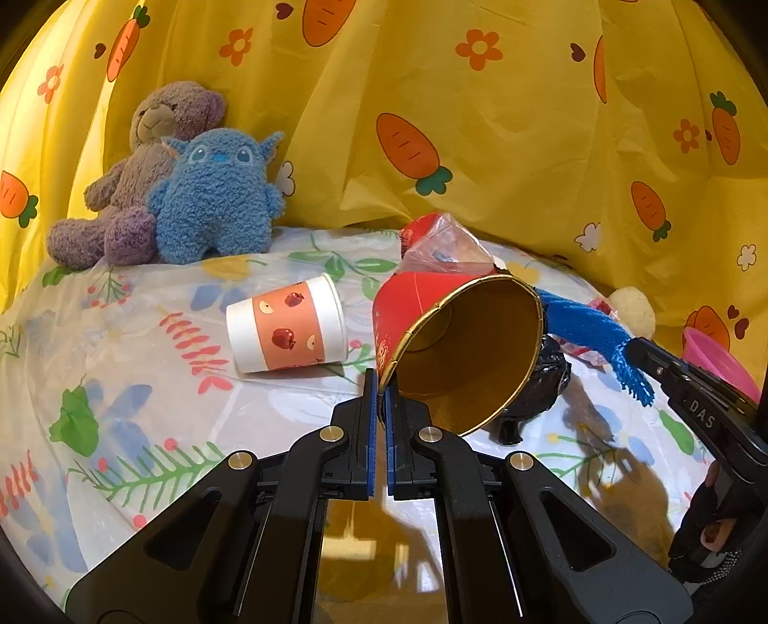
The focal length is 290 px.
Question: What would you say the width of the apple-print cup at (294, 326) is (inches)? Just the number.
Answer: 2.2

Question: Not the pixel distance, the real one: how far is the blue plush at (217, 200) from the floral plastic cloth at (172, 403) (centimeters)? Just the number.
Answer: 25.8

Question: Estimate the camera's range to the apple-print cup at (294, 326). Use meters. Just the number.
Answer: 0.191

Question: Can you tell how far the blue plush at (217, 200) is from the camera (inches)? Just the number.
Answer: 12.3

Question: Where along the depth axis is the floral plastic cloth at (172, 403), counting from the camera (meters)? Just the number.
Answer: 0.165

